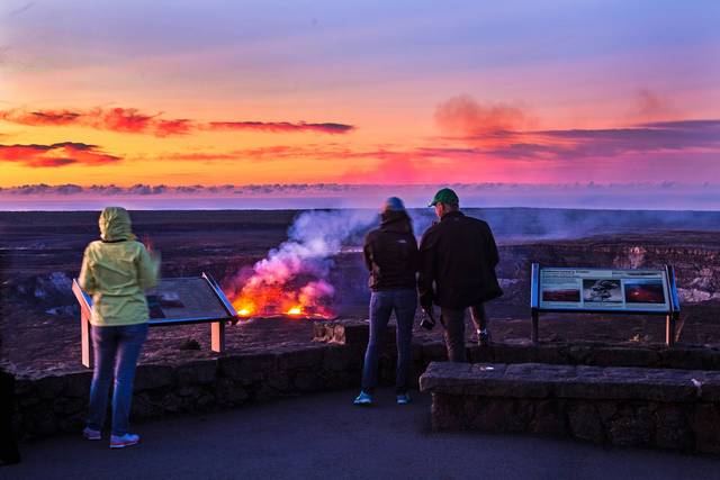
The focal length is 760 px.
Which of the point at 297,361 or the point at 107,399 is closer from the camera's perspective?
the point at 107,399

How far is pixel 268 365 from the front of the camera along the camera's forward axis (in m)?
7.76

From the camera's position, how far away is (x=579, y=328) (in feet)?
58.9

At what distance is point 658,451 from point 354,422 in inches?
99.9

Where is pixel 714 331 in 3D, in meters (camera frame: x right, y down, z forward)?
(7.95, 2.04, 16.98)

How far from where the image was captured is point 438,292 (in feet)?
23.9

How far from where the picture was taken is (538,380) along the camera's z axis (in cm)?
624

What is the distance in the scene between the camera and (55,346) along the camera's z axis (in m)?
16.2

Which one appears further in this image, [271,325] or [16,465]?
[271,325]

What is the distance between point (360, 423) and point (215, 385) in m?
1.60

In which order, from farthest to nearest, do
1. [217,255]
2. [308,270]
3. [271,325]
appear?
1. [217,255]
2. [308,270]
3. [271,325]

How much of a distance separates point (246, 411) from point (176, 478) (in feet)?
6.57

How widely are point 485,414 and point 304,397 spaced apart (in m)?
2.21

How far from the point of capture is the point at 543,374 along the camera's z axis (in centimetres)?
642

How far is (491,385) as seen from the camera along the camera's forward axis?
6258mm

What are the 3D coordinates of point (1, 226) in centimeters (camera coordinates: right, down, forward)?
(-3517, -133, 7444)

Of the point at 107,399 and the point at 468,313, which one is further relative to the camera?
the point at 468,313

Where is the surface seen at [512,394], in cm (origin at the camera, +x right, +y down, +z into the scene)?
(125, 127, 623)

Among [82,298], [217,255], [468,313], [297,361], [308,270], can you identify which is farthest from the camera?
[217,255]

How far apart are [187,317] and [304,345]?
1390mm

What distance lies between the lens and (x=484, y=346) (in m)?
8.09

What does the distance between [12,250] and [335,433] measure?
42.7 metres

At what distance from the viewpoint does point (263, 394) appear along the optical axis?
774cm
